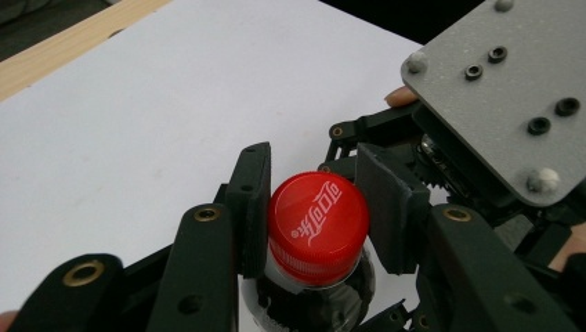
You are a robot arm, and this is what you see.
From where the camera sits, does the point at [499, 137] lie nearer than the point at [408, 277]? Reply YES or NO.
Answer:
YES
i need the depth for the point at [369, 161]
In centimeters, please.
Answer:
approx. 9.8 cm
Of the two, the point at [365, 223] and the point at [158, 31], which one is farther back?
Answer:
the point at [158, 31]
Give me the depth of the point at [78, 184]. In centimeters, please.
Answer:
approx. 29.4 cm
